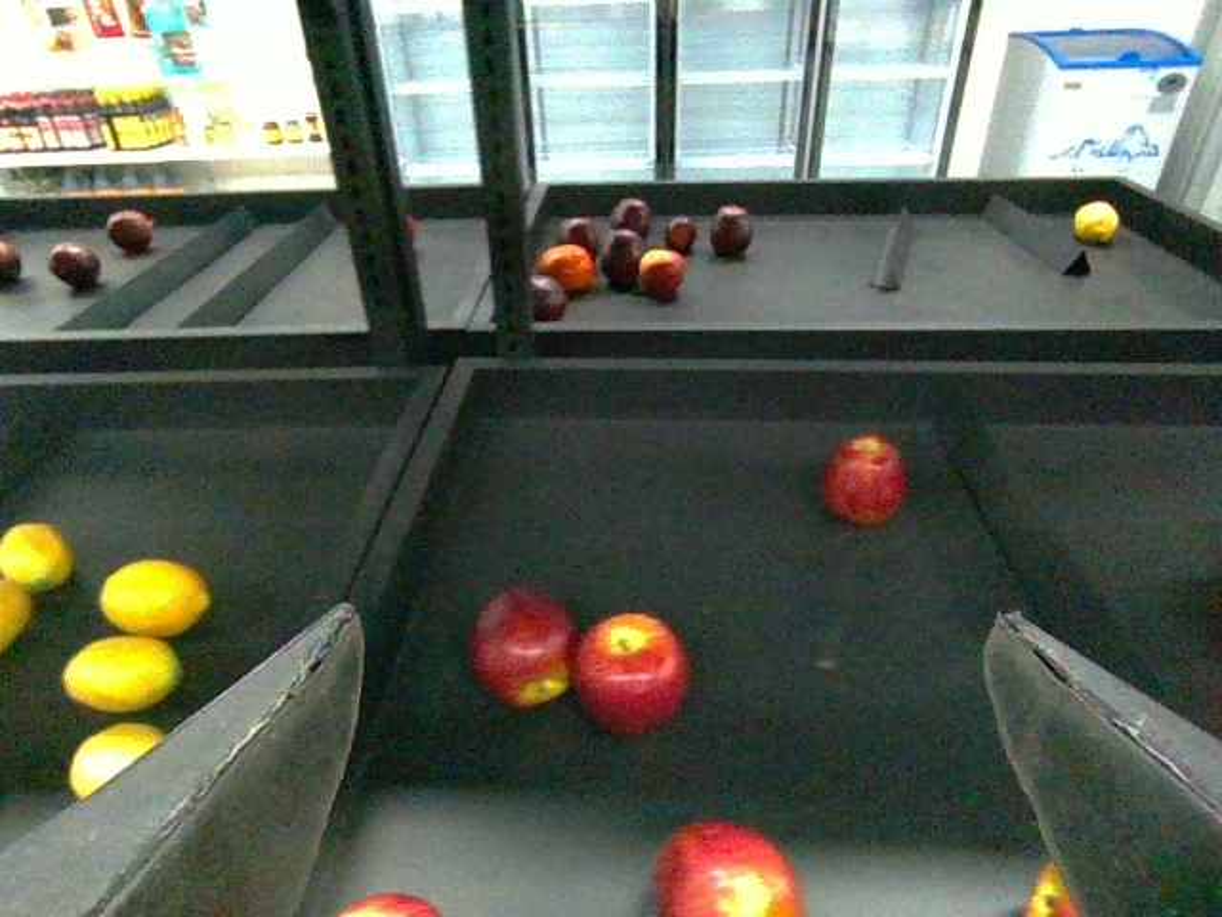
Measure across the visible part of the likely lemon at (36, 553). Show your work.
Actual span ≈ 6.7 cm
Opposite edges: (36, 524), (36, 591)
Span in pixels = 591 - 524 = 67 px
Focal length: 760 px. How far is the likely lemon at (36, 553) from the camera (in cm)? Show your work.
Depth = focal length · actual span / span in pixels = 760 · 6.7 / 67 = 76.0 cm
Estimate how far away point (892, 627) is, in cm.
67.6
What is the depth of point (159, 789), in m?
0.067
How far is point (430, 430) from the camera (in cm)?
83.9
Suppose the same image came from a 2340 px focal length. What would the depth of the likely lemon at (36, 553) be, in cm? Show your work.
Depth = focal length · actual span / span in pixels = 2340 · 6.7 / 67 = 234.0 cm
